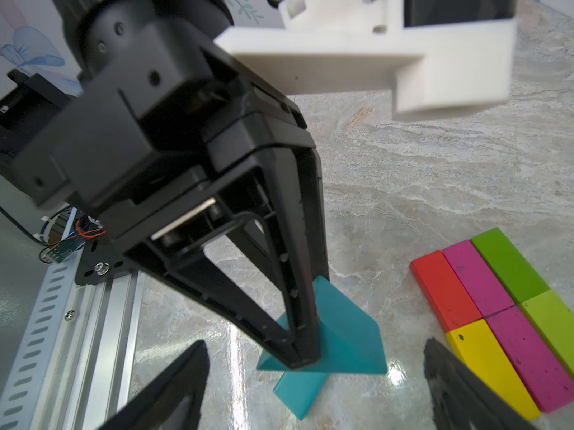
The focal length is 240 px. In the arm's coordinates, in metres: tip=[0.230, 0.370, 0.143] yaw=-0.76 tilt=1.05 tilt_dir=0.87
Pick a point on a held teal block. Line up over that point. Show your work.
Held teal block: at (348, 334)
Spot straight below the gripper: (321, 352)
Gap right in the image ≈ 0.011 m
Gap up in the image ≈ 0.008 m
Image right, in the arm's axes = (cos(yaw), sin(yaw)) = (cos(-0.76), sin(-0.76)) = (0.725, -0.689)
Image up, in the arm's axes = (-sin(yaw), cos(yaw)) = (0.689, 0.725)
Move = gap right · image right + gap up · image up = 0.011 · (0.725, -0.689) + 0.008 · (0.689, 0.725) = (0.013, -0.002) m
New position = tip + move = (0.230, 0.370) + (0.013, -0.002) = (0.243, 0.368) m
Distance to move = √(0.013² + (-0.002)²) = 0.013 m
Lined up before the move (within 0.02 m)? 0.013 < 0.02, so yes
